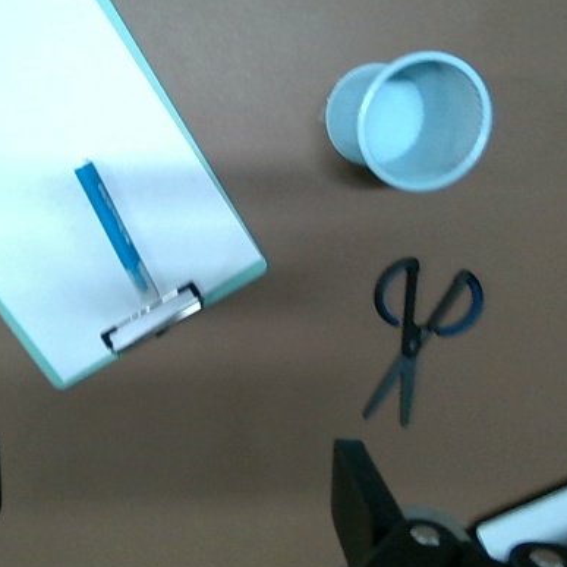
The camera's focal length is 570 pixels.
<question>If the clipboard at [31, 82] gets towed away from the middle of the image, which side goes first, left or right?</question>
<answer>left</answer>
<question>Hit the cup sideways toward the farthest side edge of the frame. Which way is that, left or right?</question>
<answer>left</answer>
<question>If grasping right here misses the cup, was the gripper too far to the left or right in the camera view?</question>
<answer>left</answer>
